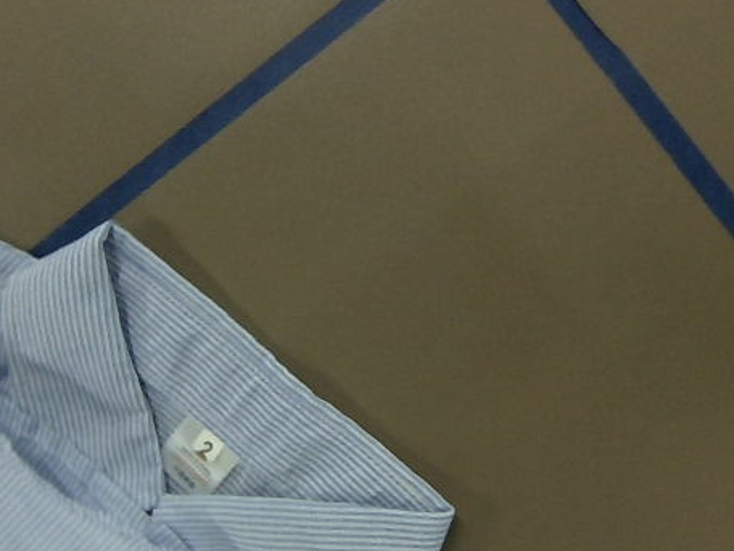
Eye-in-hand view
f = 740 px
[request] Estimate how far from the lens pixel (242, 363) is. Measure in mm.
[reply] 274 millimeters
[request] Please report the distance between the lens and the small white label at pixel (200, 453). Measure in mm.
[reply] 275 millimeters
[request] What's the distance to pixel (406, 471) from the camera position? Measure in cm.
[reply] 26.8 centimeters
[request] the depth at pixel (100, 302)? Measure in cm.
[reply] 27.1 centimeters
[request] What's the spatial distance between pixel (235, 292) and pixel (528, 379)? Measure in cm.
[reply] 11.3 centimeters
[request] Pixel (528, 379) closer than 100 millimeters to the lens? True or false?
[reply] false
